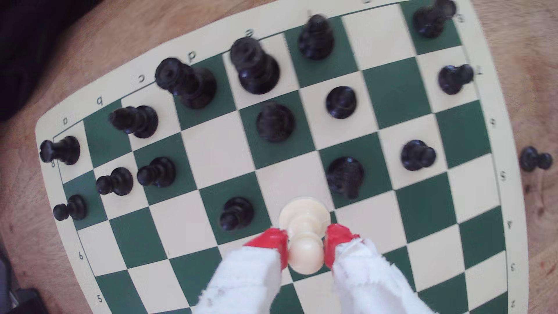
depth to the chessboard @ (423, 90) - 20.2 cm.
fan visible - No.
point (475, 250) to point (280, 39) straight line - 18.8 cm.
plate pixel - No plate in view.
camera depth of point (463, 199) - 20.8 cm.
